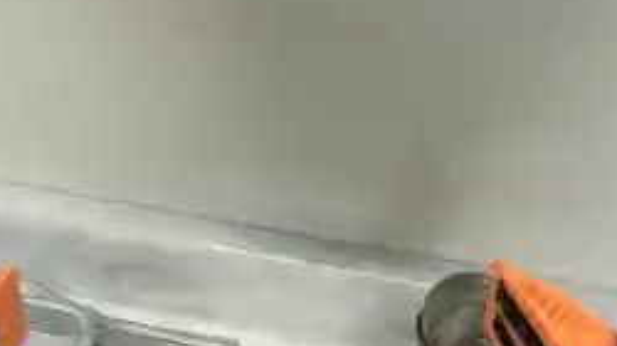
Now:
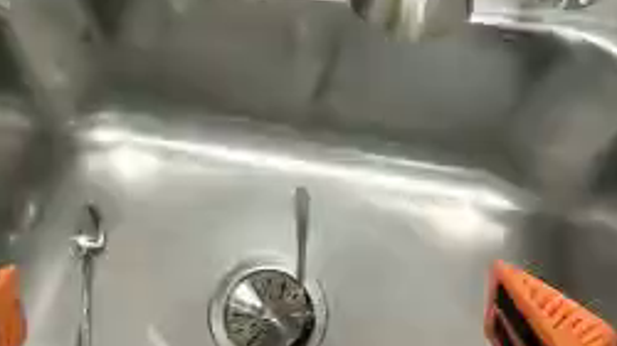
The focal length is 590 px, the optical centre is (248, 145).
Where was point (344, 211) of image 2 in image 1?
out of view
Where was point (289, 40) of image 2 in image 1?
out of view
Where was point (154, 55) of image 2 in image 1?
out of view
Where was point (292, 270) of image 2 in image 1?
out of view
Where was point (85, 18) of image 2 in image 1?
out of view
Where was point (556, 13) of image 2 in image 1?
out of view
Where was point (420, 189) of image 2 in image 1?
out of view
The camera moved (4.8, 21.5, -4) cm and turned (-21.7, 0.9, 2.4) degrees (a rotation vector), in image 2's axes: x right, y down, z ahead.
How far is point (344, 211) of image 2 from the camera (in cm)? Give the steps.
In image 1: out of view, so can't triangulate
Depth ≈ 61.2 cm
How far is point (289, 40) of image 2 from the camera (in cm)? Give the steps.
In image 1: out of view, so can't triangulate
Depth ≈ 51.8 cm
